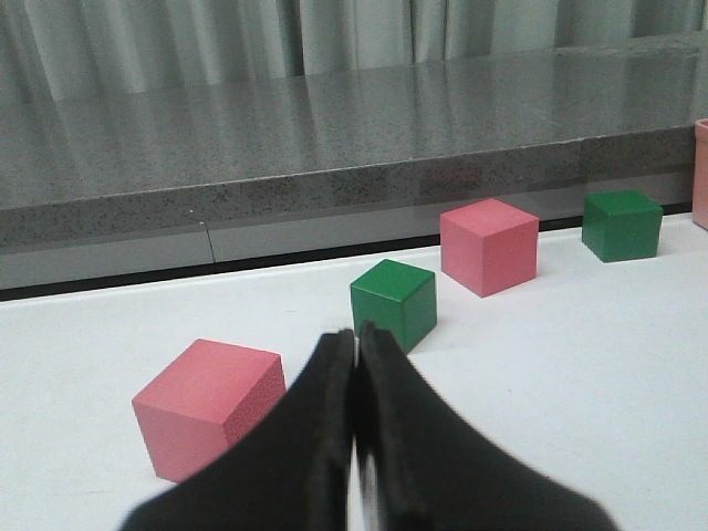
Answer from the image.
**Looking at this photo, what's the depth of the green cube at <395, 302>?
A. 101 mm
B. 51 mm
C. 392 mm
D. 199 mm**
C.

**Compare the spot at pixel <132, 220> with the spot at pixel <570, 341>: which one is closer to the camera?
A. the spot at pixel <570, 341>
B. the spot at pixel <132, 220>**
A.

**depth of the spot at pixel <501, 362>
A. 394 mm
B. 243 mm
C. 150 mm**
A.

**In the actual world, the green cube at <395, 302> is how far from the spot at pixel <563, 355>?
A. 127 mm
B. 278 mm
C. 58 mm
D. 607 mm**
A.

